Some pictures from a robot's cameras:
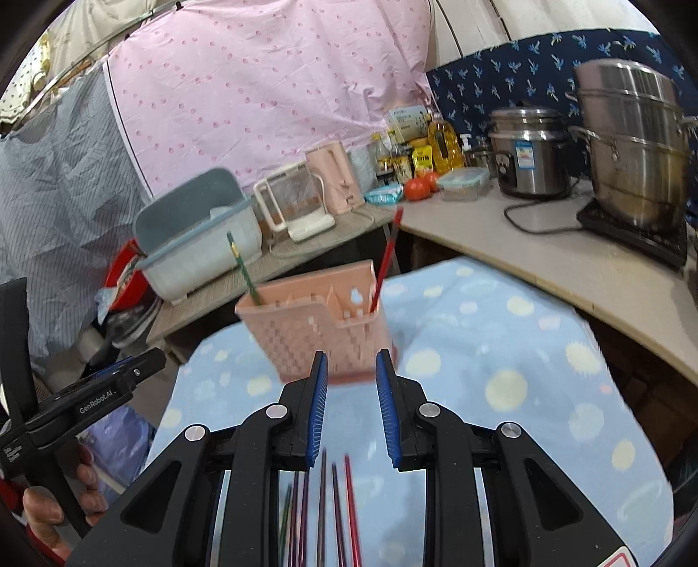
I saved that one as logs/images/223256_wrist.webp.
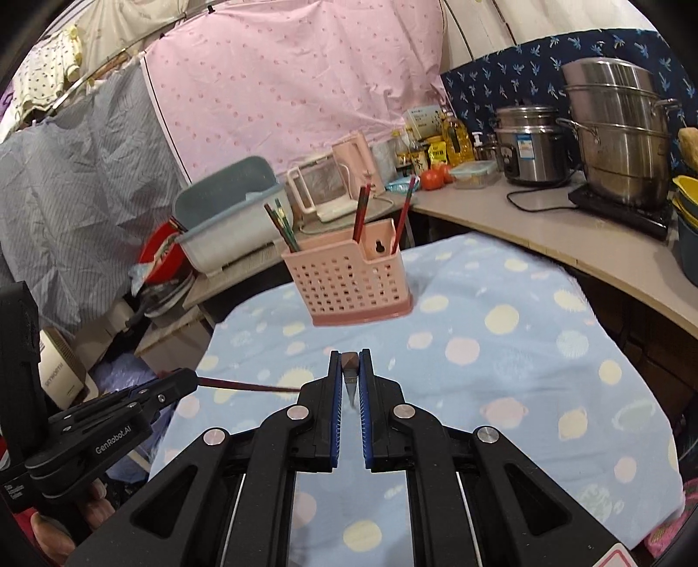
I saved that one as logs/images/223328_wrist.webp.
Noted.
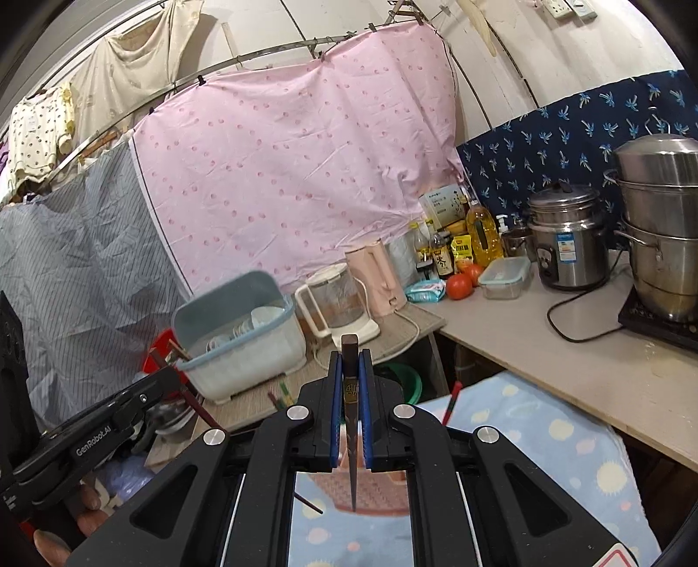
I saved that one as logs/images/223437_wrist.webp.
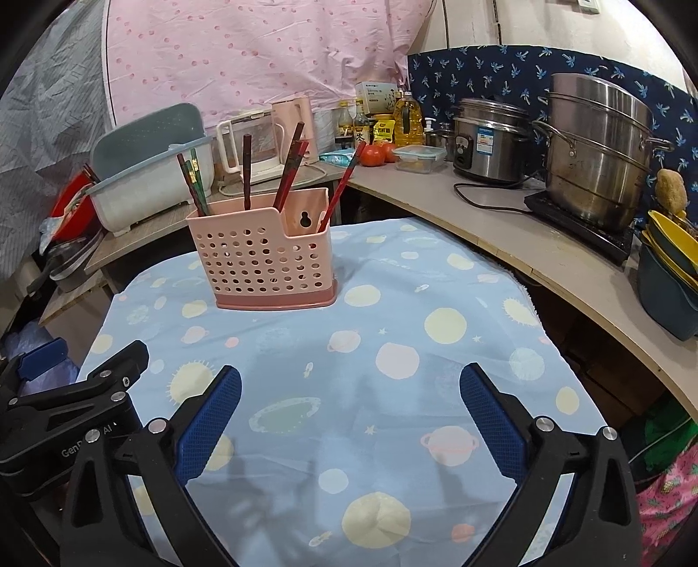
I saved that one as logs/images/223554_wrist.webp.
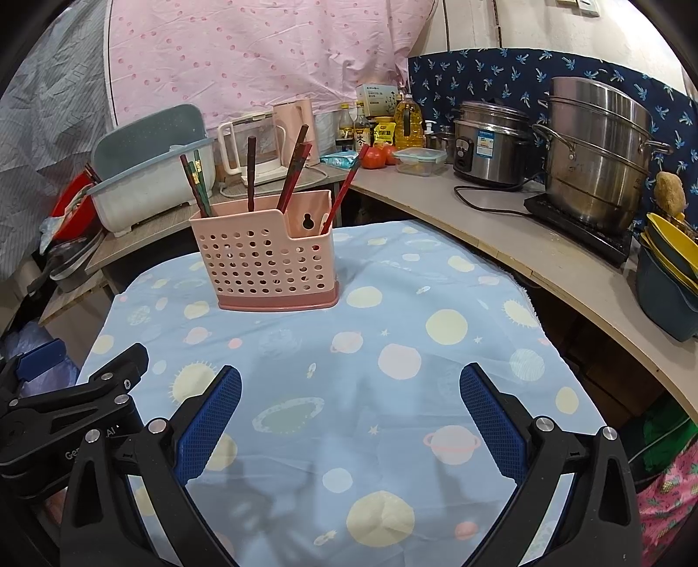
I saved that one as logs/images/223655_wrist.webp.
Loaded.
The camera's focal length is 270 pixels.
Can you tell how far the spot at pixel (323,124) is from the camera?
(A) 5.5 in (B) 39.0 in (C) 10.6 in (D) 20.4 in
(B) 39.0 in
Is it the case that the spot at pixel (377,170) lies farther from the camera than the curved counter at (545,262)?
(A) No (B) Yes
(B) Yes
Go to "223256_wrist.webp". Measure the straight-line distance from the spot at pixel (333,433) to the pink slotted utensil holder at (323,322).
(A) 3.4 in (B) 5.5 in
(B) 5.5 in
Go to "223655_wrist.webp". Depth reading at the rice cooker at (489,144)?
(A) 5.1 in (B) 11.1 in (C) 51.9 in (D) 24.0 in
(D) 24.0 in
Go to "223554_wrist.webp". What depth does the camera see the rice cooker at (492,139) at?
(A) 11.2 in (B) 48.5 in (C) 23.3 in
(C) 23.3 in
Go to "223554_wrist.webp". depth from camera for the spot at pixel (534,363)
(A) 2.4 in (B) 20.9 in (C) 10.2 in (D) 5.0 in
(C) 10.2 in
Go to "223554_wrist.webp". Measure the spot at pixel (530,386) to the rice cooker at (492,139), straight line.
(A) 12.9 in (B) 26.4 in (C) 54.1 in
(B) 26.4 in
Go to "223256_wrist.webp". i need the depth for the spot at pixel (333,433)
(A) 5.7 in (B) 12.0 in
(B) 12.0 in
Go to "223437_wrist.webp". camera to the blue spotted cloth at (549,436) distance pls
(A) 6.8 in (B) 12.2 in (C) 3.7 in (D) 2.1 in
(B) 12.2 in
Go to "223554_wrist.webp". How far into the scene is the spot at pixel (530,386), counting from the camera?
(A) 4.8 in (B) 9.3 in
(B) 9.3 in
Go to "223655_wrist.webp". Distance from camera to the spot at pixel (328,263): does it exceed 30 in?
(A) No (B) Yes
(A) No
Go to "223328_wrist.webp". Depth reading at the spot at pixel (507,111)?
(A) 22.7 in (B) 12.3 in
(A) 22.7 in
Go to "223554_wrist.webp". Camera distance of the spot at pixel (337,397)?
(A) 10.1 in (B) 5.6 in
(A) 10.1 in
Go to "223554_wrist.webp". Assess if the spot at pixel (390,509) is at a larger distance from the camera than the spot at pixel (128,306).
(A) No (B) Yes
(A) No
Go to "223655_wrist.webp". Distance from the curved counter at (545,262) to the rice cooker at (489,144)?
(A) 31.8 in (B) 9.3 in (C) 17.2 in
(C) 17.2 in
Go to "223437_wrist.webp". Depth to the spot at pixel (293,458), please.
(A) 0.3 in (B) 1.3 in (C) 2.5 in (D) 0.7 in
(C) 2.5 in
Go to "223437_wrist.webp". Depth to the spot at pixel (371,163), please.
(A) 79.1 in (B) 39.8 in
(B) 39.8 in
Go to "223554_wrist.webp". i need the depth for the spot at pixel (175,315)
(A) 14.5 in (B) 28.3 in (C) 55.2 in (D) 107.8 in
(A) 14.5 in
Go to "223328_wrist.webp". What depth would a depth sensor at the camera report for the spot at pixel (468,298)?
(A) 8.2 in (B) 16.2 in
(B) 16.2 in
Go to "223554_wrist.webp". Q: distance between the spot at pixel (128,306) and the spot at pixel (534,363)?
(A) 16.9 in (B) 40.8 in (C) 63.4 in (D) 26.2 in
(D) 26.2 in
